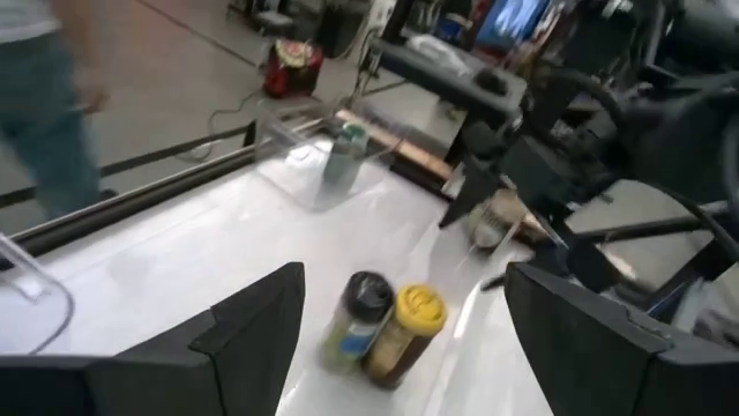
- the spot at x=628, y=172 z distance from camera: 0.276 meters
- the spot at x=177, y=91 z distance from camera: 2.682 meters
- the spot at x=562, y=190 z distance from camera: 0.259 meters
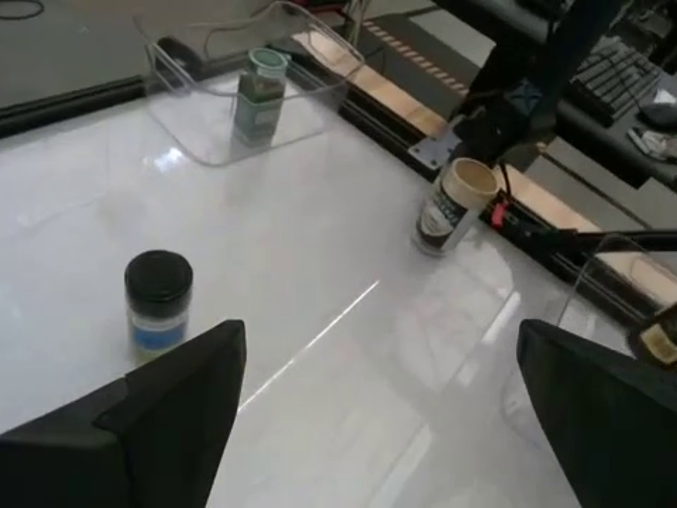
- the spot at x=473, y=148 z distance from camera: 0.601 meters
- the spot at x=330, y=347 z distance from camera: 0.440 meters
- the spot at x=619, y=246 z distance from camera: 0.567 meters
